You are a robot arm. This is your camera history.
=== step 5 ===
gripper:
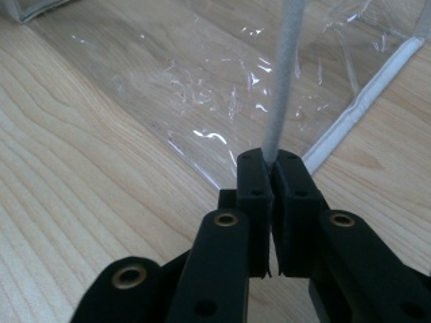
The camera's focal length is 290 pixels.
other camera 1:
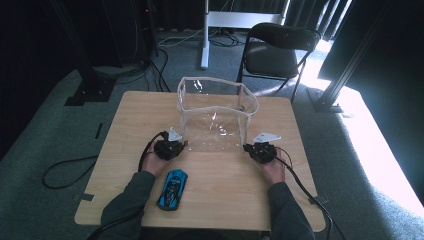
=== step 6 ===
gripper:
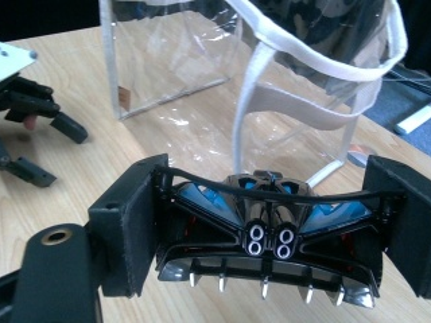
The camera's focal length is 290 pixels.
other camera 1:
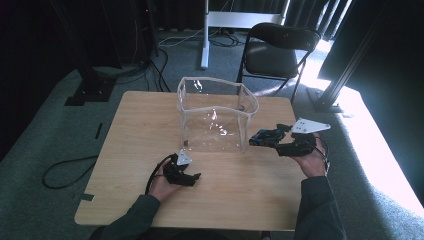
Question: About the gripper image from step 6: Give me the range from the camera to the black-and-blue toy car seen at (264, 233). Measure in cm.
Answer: 8.0

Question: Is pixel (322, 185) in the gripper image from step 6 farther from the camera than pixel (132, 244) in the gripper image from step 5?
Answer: Yes.

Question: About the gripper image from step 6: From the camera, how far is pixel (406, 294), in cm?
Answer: 25.7

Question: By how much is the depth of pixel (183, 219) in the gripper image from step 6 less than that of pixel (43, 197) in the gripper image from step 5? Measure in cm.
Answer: 5.6

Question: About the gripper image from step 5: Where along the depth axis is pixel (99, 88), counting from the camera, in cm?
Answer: 19.2

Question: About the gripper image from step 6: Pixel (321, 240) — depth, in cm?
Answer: 8.3

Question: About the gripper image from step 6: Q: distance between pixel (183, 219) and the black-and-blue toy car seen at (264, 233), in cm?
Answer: 2.7

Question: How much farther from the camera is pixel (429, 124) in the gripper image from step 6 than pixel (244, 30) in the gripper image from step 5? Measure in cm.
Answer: 117.6

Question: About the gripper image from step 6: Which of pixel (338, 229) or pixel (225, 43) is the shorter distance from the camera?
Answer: pixel (338, 229)

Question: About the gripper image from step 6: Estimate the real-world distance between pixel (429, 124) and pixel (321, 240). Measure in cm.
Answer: 169.9

